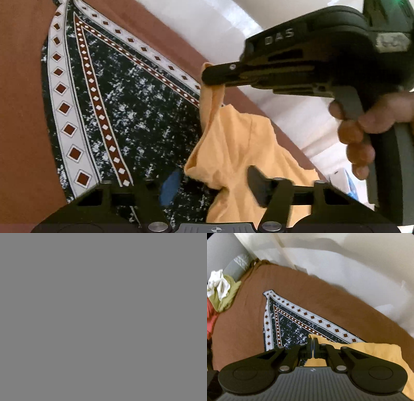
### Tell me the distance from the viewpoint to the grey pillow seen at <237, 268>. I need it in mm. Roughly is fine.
411 mm.

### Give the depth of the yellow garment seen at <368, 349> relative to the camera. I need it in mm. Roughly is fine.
164 mm.

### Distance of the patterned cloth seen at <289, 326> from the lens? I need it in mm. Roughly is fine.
237 mm.

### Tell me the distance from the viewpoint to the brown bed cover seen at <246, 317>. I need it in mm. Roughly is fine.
293 mm.

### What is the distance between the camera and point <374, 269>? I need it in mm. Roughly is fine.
148 mm.

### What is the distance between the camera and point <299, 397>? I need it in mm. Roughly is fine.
34 mm.

